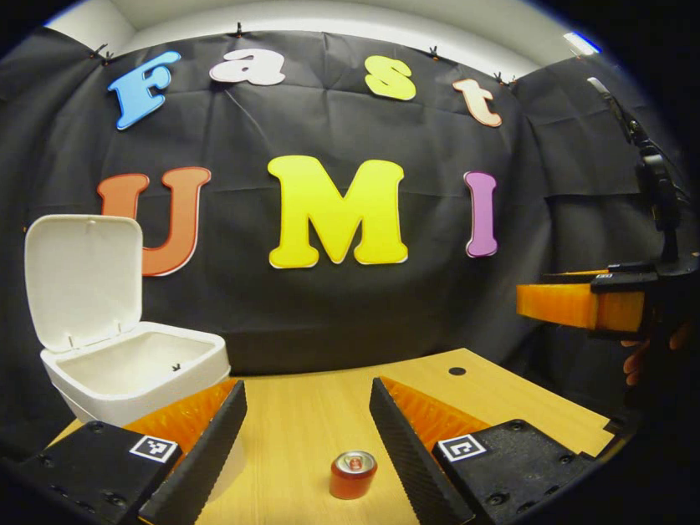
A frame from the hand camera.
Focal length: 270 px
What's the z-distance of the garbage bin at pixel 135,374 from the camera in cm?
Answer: ~26.7 cm
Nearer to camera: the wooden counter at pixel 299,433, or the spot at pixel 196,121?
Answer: the wooden counter at pixel 299,433
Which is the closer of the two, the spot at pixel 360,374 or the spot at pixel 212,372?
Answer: the spot at pixel 212,372
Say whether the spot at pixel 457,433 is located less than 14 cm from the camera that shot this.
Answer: yes
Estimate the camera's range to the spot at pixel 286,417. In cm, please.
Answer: ~46.1 cm
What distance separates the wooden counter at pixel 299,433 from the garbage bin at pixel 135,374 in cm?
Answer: ~32.6 cm
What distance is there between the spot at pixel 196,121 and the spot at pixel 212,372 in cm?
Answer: ~65.9 cm
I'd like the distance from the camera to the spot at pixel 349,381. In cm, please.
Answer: ~62.1 cm
